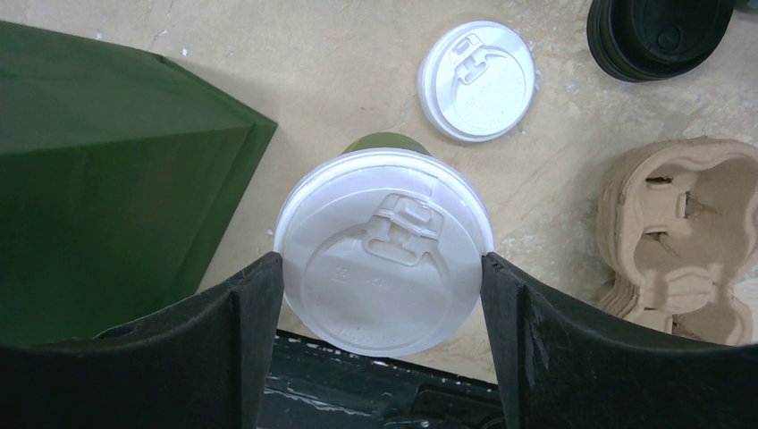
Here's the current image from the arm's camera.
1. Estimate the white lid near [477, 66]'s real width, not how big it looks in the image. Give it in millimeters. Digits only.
87
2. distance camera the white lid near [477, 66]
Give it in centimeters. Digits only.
28.8
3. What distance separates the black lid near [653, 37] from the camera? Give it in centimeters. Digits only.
26.6
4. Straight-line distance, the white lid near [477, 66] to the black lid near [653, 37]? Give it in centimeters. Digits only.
12.0
